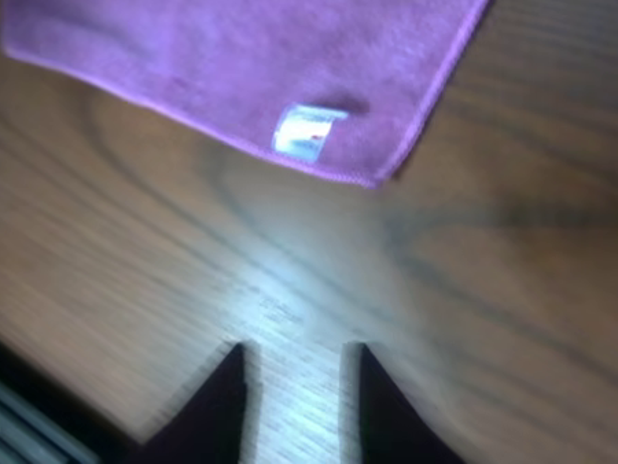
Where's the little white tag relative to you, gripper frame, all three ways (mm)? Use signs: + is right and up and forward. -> (+3, +25, +118)
